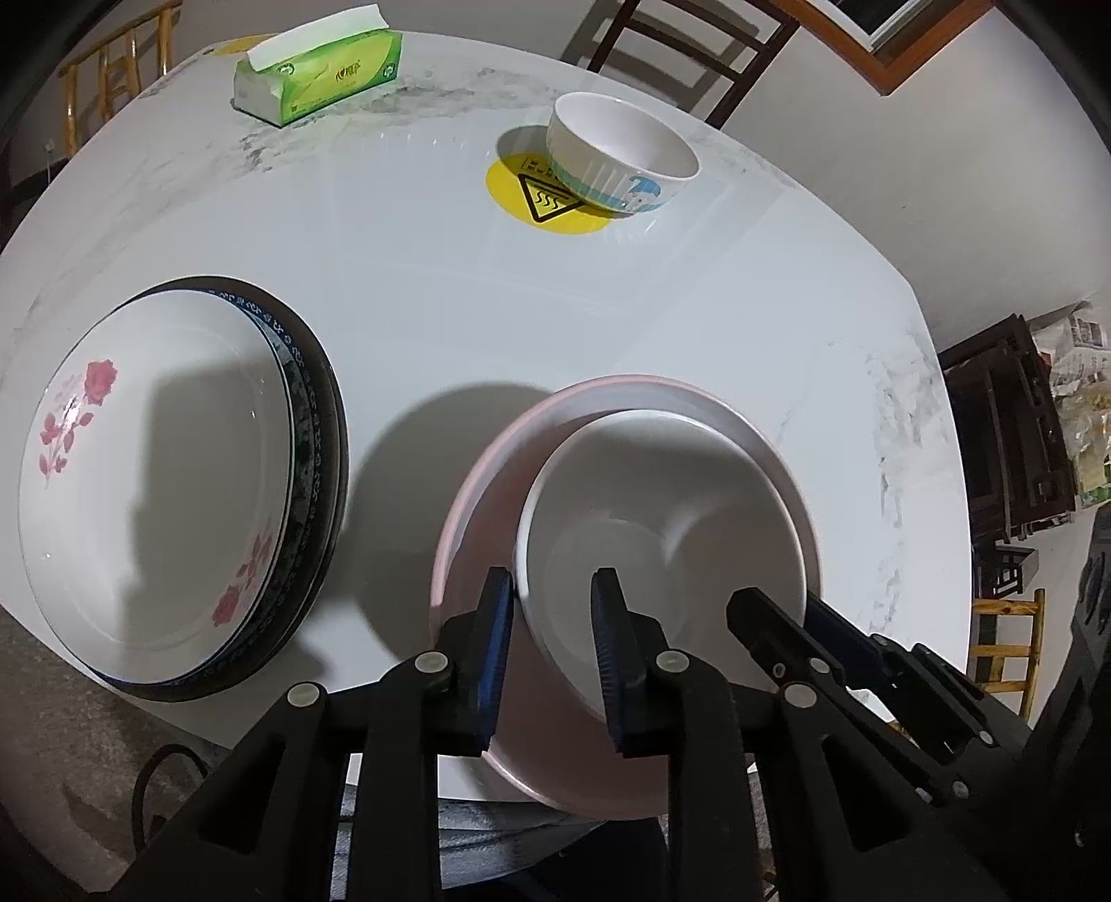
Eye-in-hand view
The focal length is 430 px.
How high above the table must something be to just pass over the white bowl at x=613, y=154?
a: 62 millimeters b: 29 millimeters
a
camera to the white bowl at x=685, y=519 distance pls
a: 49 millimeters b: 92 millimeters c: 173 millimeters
c
